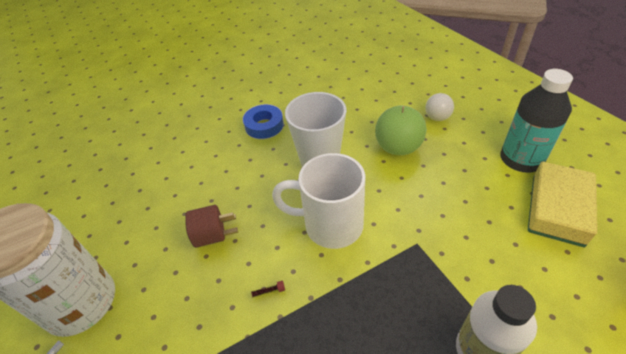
the ball at pixel 439,107 camera depth (metres) = 0.612
the bottle at pixel 538,122 z distance from camera (metres) = 0.496
sensor-to-mug at pixel 328,185 distance (metres) = 0.520
the spot at 66,130 depth estimate (metres) = 0.696
distance camera to the spot at 300,257 (metres) = 0.494
